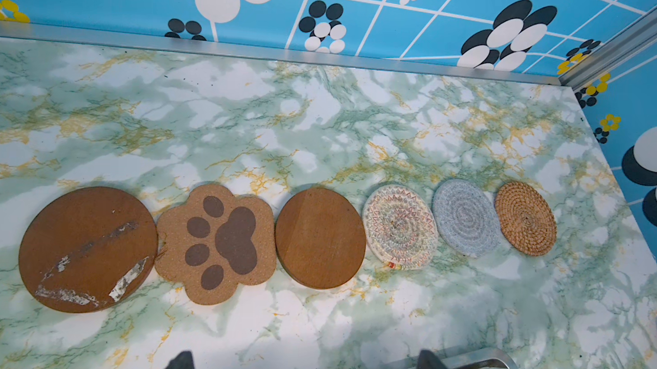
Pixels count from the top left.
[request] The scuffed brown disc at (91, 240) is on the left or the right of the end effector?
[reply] Left
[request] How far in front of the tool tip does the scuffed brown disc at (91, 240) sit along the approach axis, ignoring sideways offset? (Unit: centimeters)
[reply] Roughly 17.6 cm
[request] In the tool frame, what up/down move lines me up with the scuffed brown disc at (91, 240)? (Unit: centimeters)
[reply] Down: 7.8 cm
